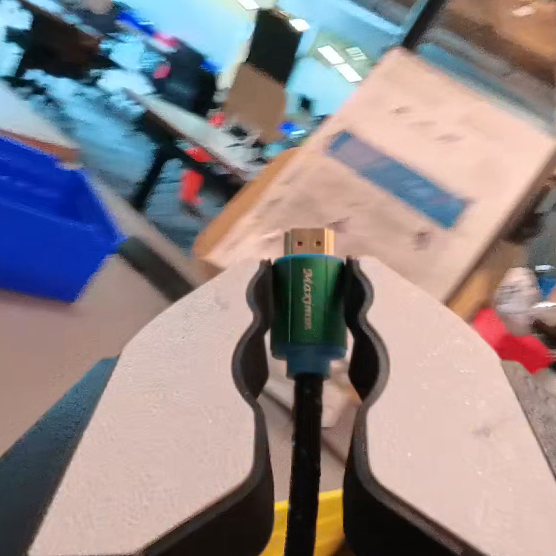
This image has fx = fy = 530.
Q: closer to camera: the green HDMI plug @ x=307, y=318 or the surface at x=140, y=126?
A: The green HDMI plug @ x=307, y=318.
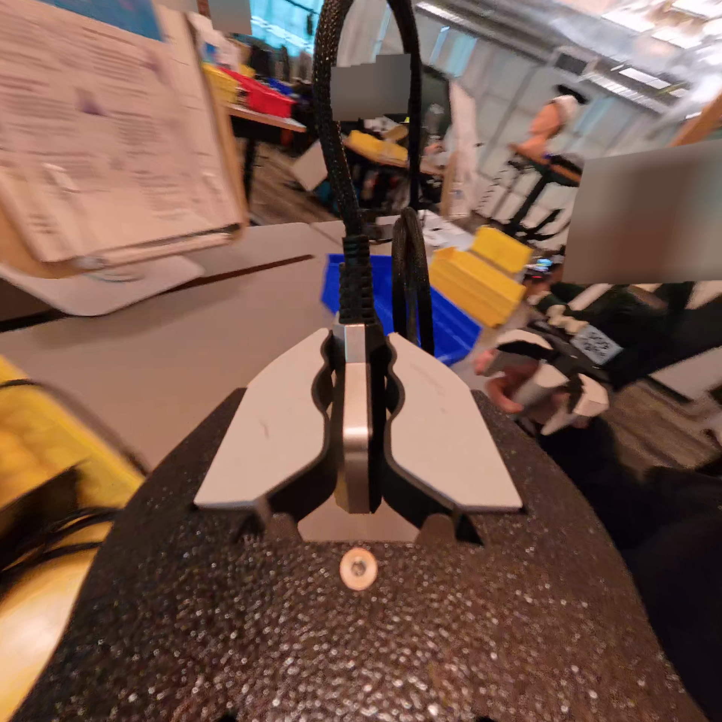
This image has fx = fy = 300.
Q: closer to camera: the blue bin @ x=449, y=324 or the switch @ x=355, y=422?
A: The switch.
